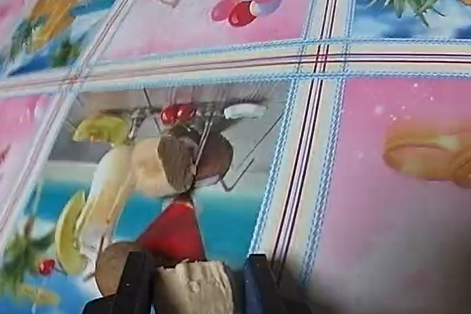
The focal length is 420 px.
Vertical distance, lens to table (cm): 12
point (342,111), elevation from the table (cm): 0
